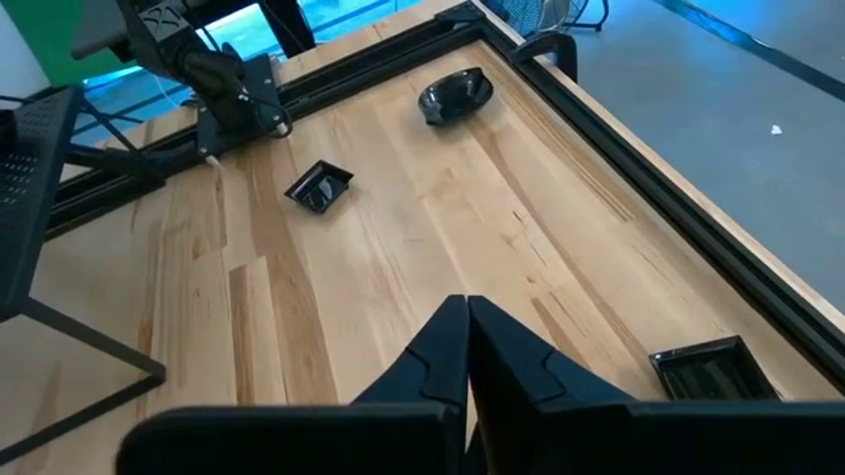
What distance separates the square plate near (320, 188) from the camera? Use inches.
19.5 inches
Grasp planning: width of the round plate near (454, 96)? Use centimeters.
8.9 centimeters
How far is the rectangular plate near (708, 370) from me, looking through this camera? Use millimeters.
291 millimeters
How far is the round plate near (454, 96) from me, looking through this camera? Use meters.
0.514 meters
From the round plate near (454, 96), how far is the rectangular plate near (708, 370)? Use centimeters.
37.9 centimeters
